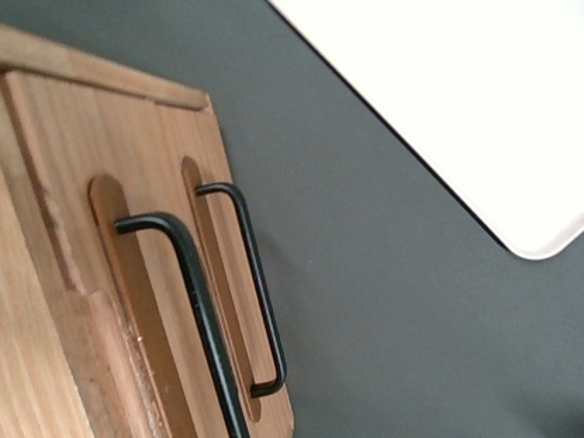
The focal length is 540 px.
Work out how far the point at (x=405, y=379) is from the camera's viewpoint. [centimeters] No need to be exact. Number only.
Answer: 54
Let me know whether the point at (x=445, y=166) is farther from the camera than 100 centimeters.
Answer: No
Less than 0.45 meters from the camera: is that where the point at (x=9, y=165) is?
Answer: Yes
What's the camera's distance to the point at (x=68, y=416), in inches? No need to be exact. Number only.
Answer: 8
